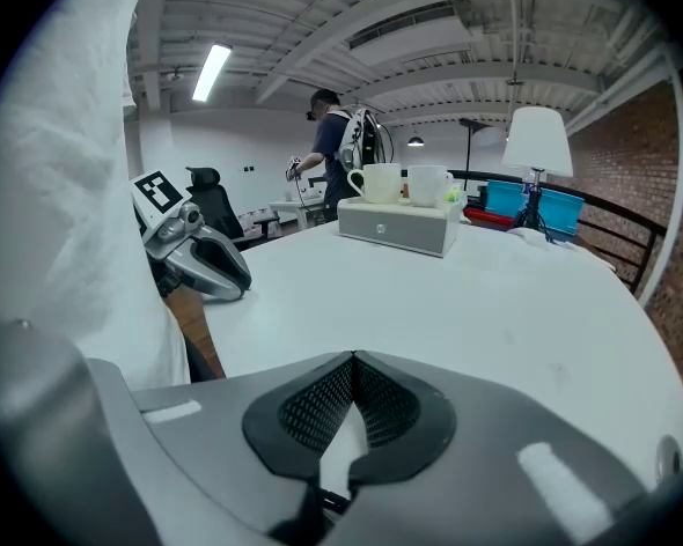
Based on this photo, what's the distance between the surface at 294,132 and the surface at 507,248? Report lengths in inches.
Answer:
183.7 inches
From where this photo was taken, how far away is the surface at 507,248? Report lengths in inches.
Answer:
11.0 inches
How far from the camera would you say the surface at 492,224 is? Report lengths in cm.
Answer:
45.2 centimeters
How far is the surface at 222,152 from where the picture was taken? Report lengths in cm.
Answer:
255.7 centimeters
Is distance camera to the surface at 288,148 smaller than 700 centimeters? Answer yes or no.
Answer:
Yes
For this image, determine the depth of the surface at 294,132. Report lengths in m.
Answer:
3.338 meters
